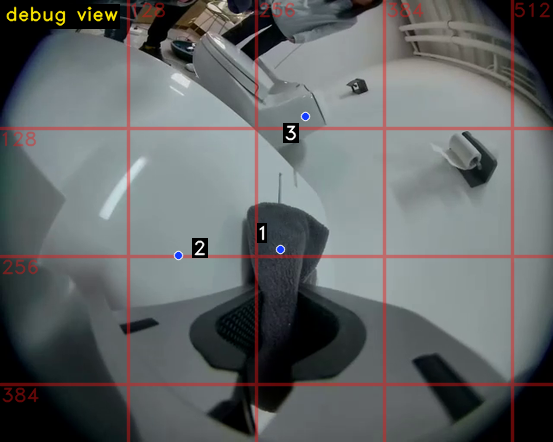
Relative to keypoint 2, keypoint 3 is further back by four hundred eight millimetres.
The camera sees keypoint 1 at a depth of one hundred millimetres.
